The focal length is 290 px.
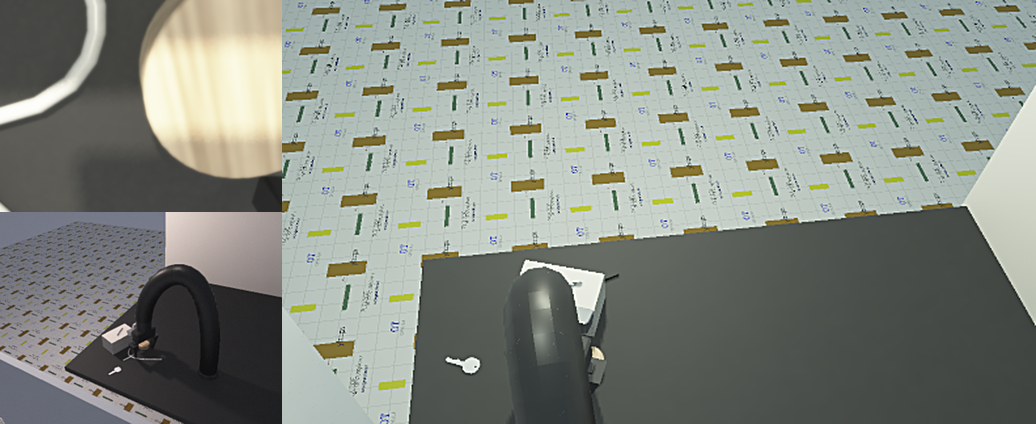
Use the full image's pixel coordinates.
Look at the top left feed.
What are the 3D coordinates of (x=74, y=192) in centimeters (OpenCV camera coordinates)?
(-2.4, 3.1, 10.3)

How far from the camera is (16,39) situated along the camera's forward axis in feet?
0.265

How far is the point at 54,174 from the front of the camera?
9.9cm

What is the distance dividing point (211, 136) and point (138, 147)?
31 millimetres

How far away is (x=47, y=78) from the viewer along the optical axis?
86mm

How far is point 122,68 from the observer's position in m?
0.086

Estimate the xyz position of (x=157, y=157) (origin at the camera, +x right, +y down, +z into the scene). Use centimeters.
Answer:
(0.6, 1.8, 9.9)

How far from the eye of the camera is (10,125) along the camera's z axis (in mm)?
91

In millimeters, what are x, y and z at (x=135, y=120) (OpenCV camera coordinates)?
(-2, 4, 93)

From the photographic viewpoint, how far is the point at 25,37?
0.081 metres

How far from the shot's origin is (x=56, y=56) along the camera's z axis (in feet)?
0.273

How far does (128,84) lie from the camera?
0.088 metres

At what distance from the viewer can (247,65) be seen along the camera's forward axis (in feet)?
0.218
